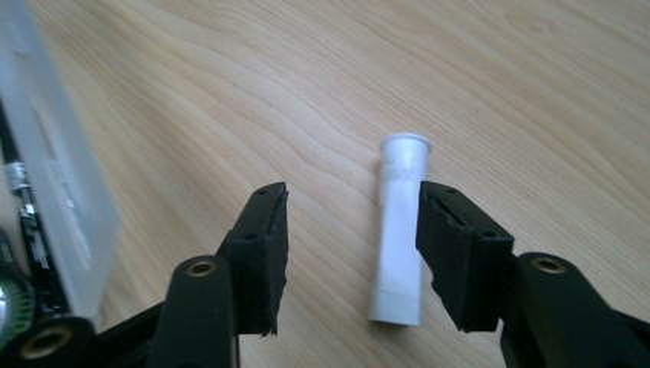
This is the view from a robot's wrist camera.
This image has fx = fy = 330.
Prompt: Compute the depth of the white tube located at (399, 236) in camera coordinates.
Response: 14.9cm

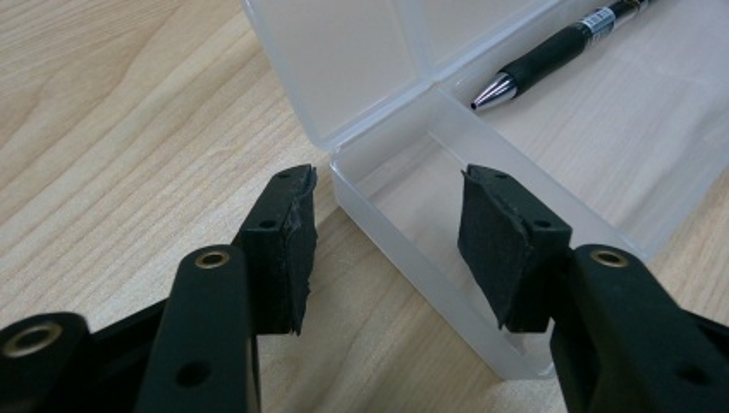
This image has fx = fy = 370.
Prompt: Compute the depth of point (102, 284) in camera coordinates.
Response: 9.9cm

